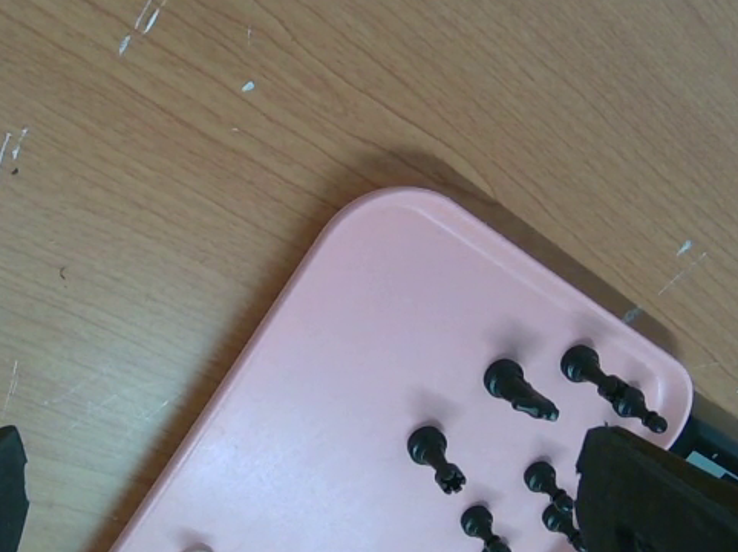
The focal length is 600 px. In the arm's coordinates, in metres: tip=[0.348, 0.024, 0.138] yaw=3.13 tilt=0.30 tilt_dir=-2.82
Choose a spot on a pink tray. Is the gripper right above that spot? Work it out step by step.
Pink tray: at (294, 479)
Going straight down, the gripper lands at: (200, 235)
Gap right in the picture: about 0.033 m
Gap up in the picture: about -0.111 m
Picture right, in the arm's axes = (cos(yaw), sin(yaw)) = (cos(3.13), sin(3.13)) = (-1.000, 0.012)
Picture up, in the arm's axes = (-sin(yaw), cos(yaw)) = (-0.012, -1.000)
Move = gap right * picture right + gap up * picture up = 0.033 * (-1.000, 0.012) + (-0.111) * (-0.012, -1.000) = (-0.032, 0.111) m
Target = tip + move = (0.348, 0.024) + (-0.032, 0.111) = (0.316, 0.135) m
Length of the move = sqrt((-0.032)^2 + 0.111^2) = 0.116 m
Lined up (within 0.02 m)? 0.116 >= 0.02, so no
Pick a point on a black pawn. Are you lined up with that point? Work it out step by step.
Black pawn: at (427, 444)
Going straight down, the gripper lands at: (200, 235)
Gap right in the picture: about 0.090 m
Gap up in the picture: about -0.100 m
Picture right, in the arm's axes = (cos(yaw), sin(yaw)) = (cos(3.13), sin(3.13)) = (-1.000, 0.012)
Picture up, in the arm's axes = (-sin(yaw), cos(yaw)) = (-0.012, -1.000)
Move = gap right * picture right + gap up * picture up = 0.090 * (-1.000, 0.012) + (-0.100) * (-0.012, -1.000) = (-0.089, 0.101) m
Target = tip + move = (0.348, 0.024) + (-0.089, 0.101) = (0.259, 0.125) m
Length of the move = sqrt((-0.089)^2 + 0.101^2) = 0.135 m
Lined up (within 0.02 m)? 0.135 >= 0.02, so no
